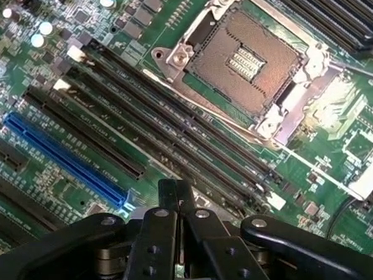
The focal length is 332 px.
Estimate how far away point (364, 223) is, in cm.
21.2
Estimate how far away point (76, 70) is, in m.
0.197
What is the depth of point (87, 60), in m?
0.197
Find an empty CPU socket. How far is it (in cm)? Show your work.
Position in the image: (242, 62)
Edges: (210, 33), (284, 89)
Apparent size = √((284 - 210)² + (89 - 33)²) = 93 px
Physical size ≈ 5.8 cm
Distance = focal length · physical size / apparent size = 332 · 5.8 / 93 = 20.7 cm
